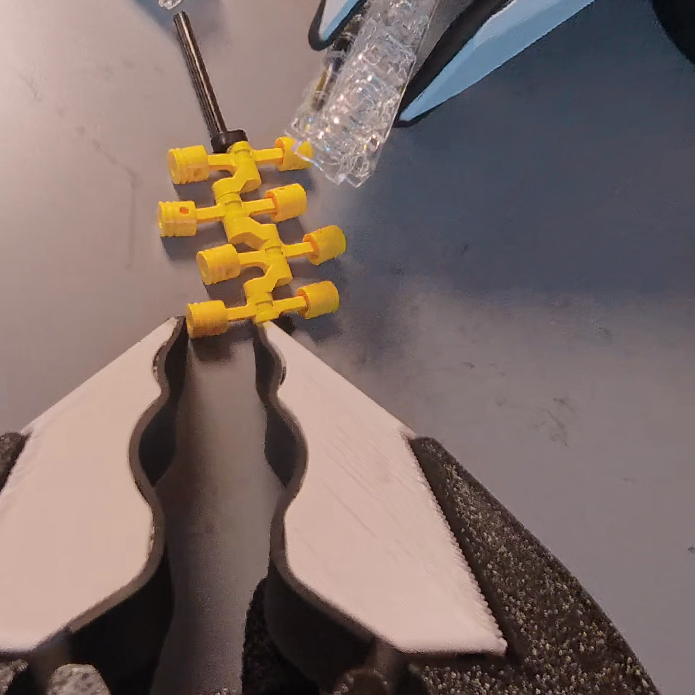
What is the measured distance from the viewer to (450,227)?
20.5 centimetres

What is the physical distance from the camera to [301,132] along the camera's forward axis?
140 mm

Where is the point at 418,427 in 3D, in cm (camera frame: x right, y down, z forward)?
(1.9, 2.5, 17.7)

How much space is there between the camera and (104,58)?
16.2 cm

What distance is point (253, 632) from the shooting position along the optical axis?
0.137 metres

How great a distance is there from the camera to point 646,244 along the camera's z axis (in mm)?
245

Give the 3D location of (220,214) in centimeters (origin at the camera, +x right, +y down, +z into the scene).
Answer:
(-3.8, -3.9, 15.9)

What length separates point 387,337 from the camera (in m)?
0.181

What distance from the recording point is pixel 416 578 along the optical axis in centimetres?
7.3

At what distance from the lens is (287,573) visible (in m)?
0.071

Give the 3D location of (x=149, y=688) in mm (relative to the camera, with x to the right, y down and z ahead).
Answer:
(-48, 83, 121)

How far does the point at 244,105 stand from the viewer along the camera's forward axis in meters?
0.181
